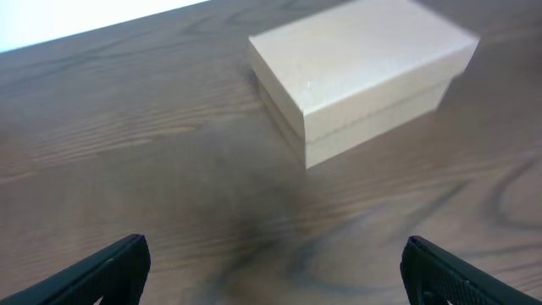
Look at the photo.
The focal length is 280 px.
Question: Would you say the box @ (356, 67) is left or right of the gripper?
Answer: right

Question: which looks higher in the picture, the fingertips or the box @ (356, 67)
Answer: the box @ (356, 67)

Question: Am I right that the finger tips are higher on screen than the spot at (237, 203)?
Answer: no

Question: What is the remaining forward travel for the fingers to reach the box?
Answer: around 200 mm

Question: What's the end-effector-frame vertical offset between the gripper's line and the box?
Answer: 30 mm up

